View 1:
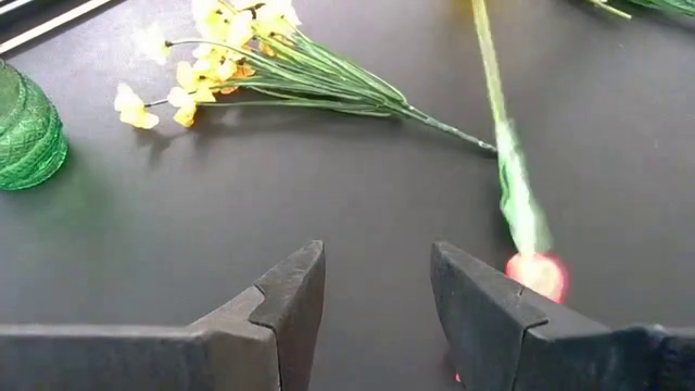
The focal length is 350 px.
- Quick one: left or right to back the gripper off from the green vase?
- Right.
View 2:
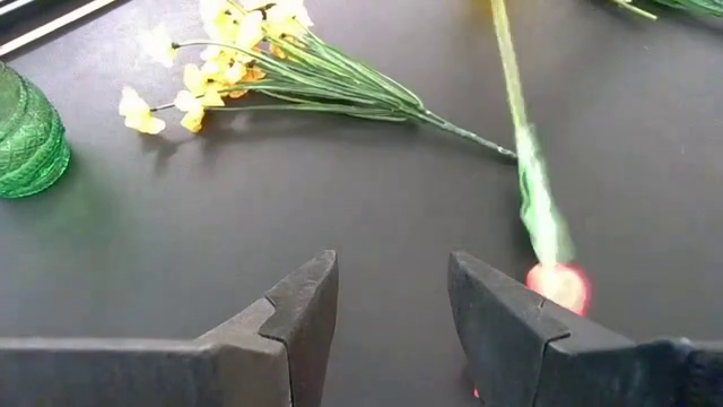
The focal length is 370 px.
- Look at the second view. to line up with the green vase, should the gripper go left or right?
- Left.
